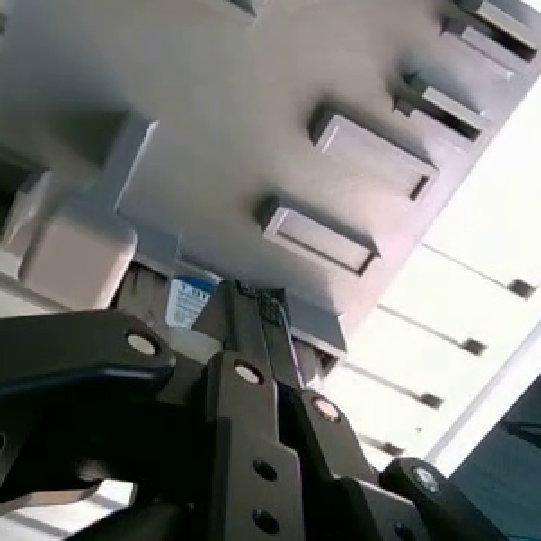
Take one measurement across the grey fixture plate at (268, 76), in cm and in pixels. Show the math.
Physical size ≈ 21.7 cm
Edges: (15, 9), (473, 164)
Apparent size = √((473 − 15)² + (164 − 9)²) = 484 px
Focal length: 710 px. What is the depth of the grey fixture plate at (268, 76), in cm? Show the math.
Distance from the camera = focal length × physical size ÷ apparent size = 710 × 21.7 ÷ 484 = 31.8 cm
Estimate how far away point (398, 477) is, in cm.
11.8
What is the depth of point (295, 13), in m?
0.299
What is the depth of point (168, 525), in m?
0.088
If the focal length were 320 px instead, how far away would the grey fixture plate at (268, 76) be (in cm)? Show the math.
Distance from the camera = focal length × physical size ÷ apparent size = 320 × 21.7 ÷ 484 = 14.3 cm
